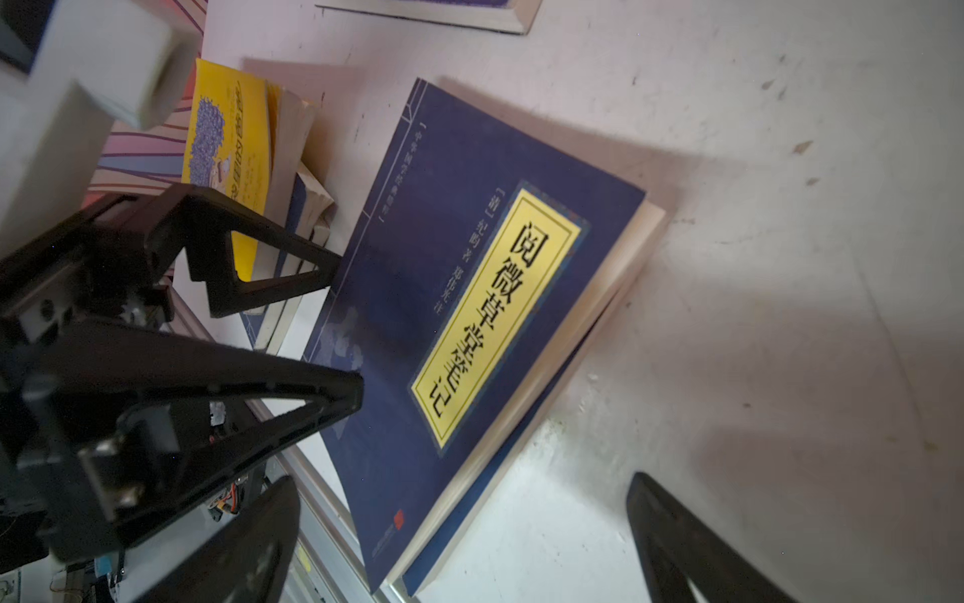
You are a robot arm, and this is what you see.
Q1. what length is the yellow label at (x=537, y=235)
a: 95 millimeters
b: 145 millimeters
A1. a

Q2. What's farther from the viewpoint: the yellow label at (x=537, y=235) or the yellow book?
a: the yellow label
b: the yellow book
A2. b

